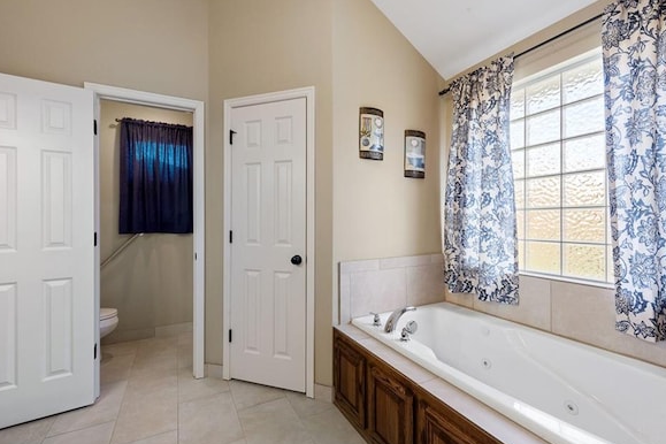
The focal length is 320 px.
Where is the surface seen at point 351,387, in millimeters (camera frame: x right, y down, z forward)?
(108, 995, 1900)

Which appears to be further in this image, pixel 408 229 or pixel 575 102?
pixel 408 229

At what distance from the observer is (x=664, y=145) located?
1449 mm

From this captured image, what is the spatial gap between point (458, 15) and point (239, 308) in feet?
8.44

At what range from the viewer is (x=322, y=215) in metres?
2.15

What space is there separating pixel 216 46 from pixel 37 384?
2.57 m

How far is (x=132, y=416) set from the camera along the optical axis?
1.88 m

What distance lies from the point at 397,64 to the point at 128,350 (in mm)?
3441

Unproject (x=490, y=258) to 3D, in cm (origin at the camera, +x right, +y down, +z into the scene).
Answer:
(108, 25, 221)

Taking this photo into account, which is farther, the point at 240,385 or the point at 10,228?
the point at 240,385

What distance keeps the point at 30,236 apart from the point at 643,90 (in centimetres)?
328

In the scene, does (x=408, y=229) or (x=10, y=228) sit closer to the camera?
(x=10, y=228)

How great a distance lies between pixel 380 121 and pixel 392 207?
634 mm

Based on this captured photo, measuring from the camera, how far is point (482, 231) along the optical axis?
224cm

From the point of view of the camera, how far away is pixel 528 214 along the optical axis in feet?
7.21

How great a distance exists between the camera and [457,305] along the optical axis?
255 cm

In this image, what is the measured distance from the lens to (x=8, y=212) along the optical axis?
1.75 metres

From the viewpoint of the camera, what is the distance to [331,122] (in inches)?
83.4

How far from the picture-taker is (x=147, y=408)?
197 cm

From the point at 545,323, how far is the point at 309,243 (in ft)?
5.02

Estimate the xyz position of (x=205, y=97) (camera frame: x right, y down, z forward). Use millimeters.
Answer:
(-997, -971, 2440)
